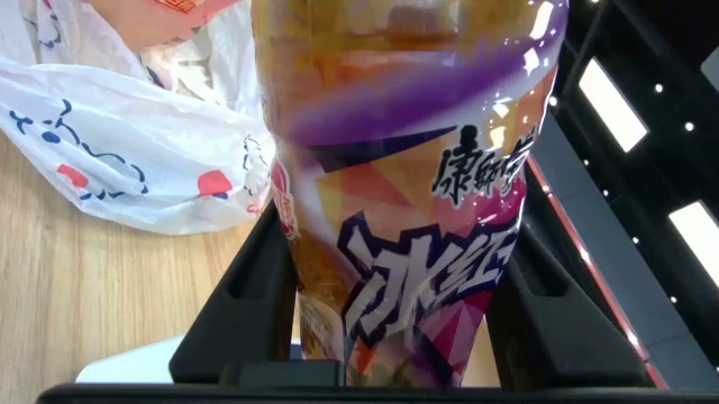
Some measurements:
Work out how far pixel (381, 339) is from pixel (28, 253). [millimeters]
about 162 mm

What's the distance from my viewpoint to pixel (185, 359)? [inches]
about 2.6 in

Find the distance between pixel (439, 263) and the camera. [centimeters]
about 7.6 cm

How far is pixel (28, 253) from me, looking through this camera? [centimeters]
about 15.5 cm

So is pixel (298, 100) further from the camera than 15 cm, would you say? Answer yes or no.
no

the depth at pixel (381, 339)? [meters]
about 0.086 m

